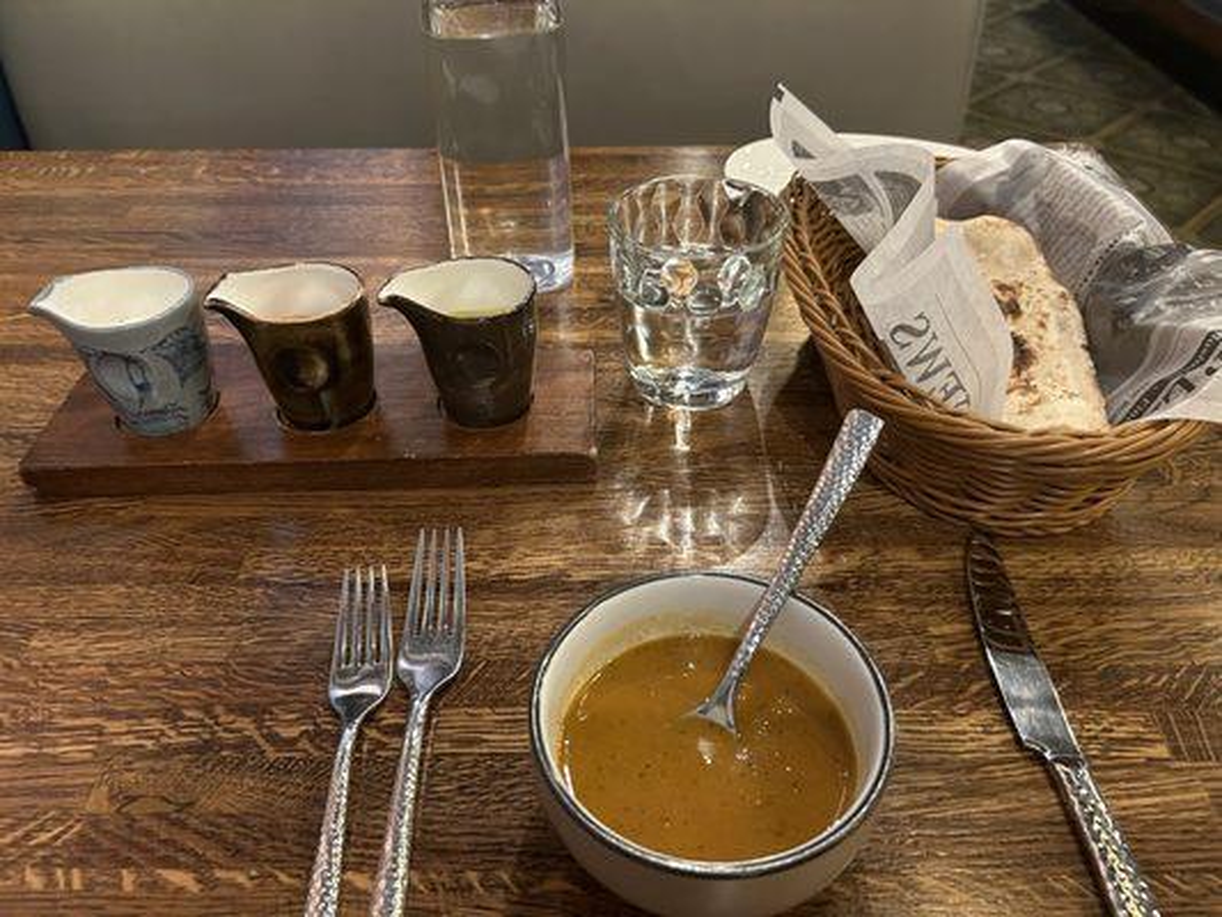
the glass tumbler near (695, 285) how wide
0.076 m.
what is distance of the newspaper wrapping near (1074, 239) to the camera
0.783 m.
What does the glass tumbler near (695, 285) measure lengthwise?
0.108 m.
